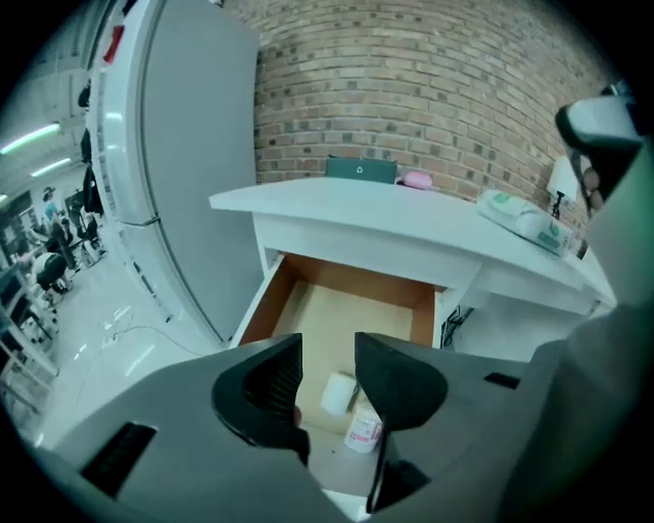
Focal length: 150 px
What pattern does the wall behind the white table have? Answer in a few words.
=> Rows of tan bricks
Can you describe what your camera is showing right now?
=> A gripper with black fingers is reaching towards an open drawer holding a couple of small white items, in a white table against a brick wall, with a tall grey cabinet or fridge to the left.
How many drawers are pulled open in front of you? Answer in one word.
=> One
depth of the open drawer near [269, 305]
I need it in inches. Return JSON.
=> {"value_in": 10}
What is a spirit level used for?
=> It is used to check whether a surface is perfectly horizontal or vertical.
